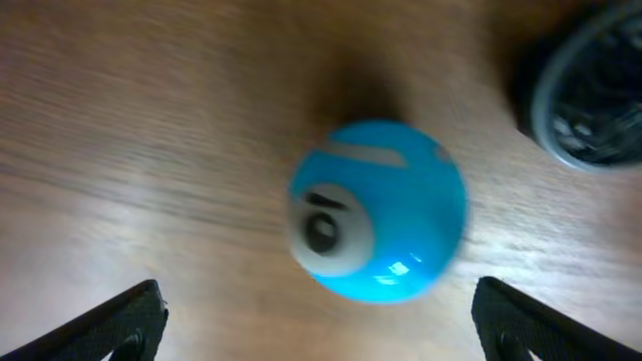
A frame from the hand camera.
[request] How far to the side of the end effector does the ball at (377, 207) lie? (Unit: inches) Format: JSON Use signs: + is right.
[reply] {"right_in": 0.6}
